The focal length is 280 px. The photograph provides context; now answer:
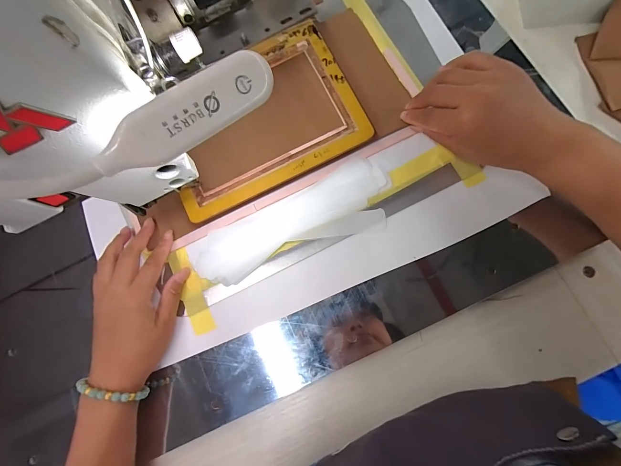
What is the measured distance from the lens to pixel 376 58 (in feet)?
1.133

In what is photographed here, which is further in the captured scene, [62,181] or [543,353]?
[543,353]

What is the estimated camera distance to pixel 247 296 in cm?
30.7

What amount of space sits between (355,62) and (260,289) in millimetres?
303

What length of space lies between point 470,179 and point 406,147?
0.077 m

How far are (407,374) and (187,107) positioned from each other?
0.311 m

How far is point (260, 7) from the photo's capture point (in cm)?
33.8

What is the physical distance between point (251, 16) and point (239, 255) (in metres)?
0.293

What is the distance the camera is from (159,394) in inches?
12.13

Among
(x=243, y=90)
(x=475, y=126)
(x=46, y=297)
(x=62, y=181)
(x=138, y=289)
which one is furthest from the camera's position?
(x=46, y=297)

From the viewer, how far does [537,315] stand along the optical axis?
0.952 feet

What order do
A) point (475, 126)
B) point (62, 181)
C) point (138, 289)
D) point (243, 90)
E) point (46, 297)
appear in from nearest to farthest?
point (62, 181) → point (243, 90) → point (475, 126) → point (138, 289) → point (46, 297)

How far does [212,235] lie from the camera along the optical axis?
1.053 feet

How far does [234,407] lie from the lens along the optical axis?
286mm

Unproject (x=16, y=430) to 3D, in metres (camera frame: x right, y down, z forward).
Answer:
(-0.416, 0.280, 0.391)

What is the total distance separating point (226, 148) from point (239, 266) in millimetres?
141

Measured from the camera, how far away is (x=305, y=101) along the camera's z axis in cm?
34.5

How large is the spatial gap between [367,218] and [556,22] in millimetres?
345

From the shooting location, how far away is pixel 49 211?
0.199 m

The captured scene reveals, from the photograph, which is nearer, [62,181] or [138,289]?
[62,181]

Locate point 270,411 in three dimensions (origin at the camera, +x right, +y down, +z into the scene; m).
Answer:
(-0.042, 0.188, 0.290)

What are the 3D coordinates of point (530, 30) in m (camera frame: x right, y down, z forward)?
(0.283, -0.260, 0.355)

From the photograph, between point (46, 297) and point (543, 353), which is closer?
point (543, 353)
